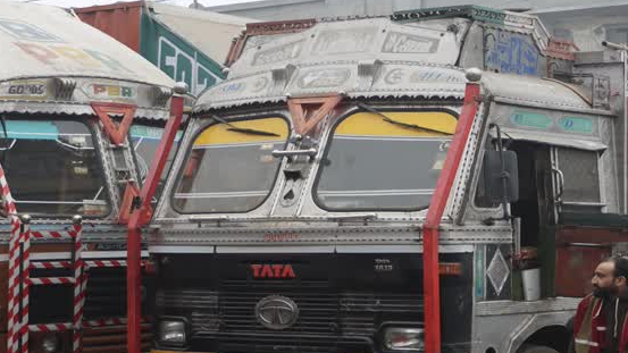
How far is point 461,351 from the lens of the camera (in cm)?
922

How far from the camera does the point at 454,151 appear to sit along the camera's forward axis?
9478 mm

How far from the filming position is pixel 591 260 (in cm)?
1019

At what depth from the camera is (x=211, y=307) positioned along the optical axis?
1005 centimetres

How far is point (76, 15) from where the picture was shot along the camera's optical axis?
16072 millimetres

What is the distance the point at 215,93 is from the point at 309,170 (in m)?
1.34

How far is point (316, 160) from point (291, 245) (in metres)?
0.68

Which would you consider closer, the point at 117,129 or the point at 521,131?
the point at 521,131

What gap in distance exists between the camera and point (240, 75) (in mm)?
11047

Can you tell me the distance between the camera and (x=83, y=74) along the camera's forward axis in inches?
480

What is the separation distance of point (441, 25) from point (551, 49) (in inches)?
45.6

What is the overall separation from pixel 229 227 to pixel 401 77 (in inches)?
60.7

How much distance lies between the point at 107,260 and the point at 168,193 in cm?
129

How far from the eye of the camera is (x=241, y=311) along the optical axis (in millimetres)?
9902

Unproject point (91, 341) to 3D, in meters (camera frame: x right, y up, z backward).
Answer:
(-1.70, -1.27, -11.49)

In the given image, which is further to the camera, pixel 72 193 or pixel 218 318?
pixel 72 193

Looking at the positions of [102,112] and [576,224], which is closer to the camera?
[576,224]

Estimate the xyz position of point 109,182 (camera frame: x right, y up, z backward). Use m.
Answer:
(-1.63, -0.05, -12.02)

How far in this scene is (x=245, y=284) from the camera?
9.89 meters

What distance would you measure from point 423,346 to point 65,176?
389cm

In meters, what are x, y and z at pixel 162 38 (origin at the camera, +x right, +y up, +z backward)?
(-1.58, 1.46, -15.73)
